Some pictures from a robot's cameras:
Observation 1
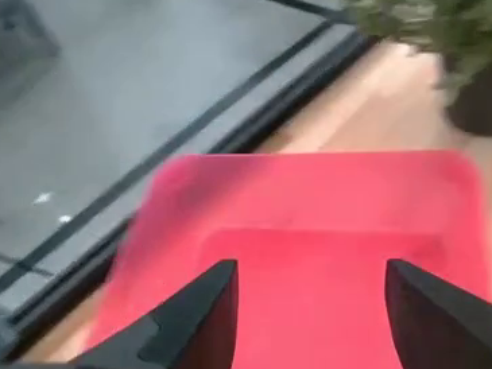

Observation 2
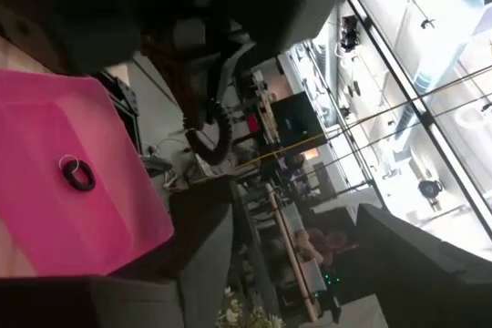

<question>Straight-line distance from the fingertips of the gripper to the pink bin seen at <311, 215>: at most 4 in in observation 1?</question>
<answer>no</answer>
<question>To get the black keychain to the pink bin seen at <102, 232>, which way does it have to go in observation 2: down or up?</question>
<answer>down</answer>
